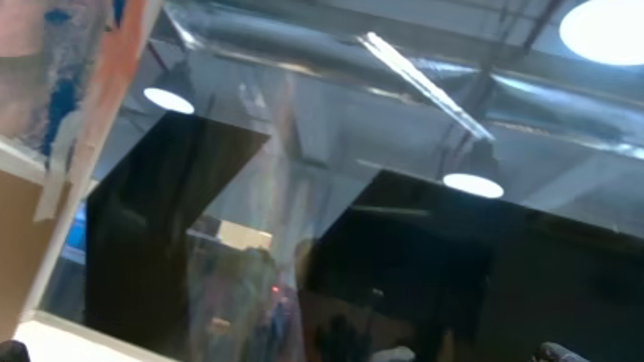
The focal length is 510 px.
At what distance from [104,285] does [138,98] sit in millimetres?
360

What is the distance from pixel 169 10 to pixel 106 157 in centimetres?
32.7

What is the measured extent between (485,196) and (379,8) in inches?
15.74

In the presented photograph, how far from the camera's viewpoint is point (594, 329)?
859 millimetres

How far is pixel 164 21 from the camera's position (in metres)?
1.020

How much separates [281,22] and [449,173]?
16.91 inches

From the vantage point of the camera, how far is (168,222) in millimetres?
916

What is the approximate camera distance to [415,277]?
0.883m

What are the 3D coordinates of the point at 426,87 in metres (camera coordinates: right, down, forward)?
(0.190, -0.171, 0.969)

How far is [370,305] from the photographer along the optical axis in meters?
0.874

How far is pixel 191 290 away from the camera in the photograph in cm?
88.7

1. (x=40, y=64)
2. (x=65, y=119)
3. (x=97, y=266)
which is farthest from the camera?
(x=97, y=266)

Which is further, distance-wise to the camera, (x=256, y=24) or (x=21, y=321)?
(x=256, y=24)

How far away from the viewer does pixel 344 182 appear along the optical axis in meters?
0.925

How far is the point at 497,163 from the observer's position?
3.041 feet

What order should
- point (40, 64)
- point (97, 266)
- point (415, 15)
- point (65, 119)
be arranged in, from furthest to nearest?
point (415, 15)
point (97, 266)
point (65, 119)
point (40, 64)

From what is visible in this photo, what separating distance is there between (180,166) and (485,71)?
58.8 centimetres

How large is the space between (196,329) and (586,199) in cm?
70.3

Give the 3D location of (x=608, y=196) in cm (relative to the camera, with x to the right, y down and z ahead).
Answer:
(48.2, 2.7, 91.0)

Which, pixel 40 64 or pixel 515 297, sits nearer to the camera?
pixel 40 64

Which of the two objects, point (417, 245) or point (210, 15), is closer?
point (417, 245)

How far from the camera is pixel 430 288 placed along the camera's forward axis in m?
0.879

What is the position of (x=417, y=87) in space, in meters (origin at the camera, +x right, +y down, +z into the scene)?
(0.174, -0.172, 0.971)
